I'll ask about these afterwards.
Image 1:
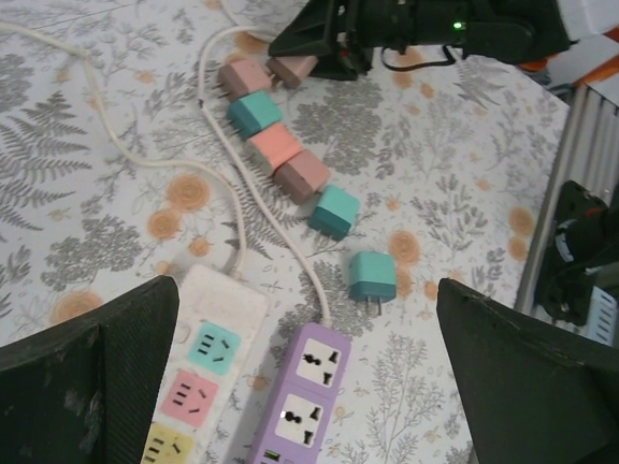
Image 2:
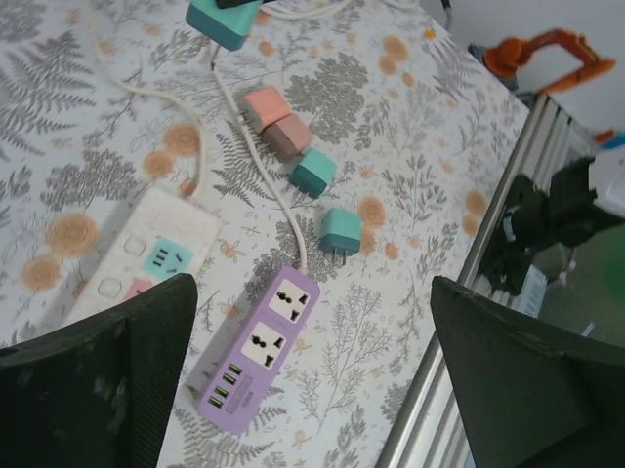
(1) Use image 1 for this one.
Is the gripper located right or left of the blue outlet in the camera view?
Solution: right
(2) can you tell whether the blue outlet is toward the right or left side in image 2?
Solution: left
